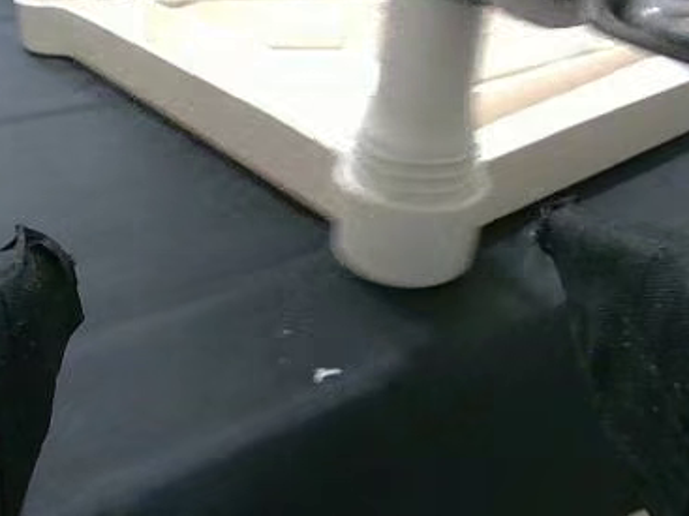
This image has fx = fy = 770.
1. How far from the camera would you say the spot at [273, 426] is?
About 24.3cm.
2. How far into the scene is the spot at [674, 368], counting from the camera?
That's 8.2cm.
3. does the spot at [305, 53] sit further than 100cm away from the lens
No.
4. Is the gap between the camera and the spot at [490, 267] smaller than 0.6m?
Yes.
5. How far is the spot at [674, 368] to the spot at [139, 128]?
Approximately 37.0cm.
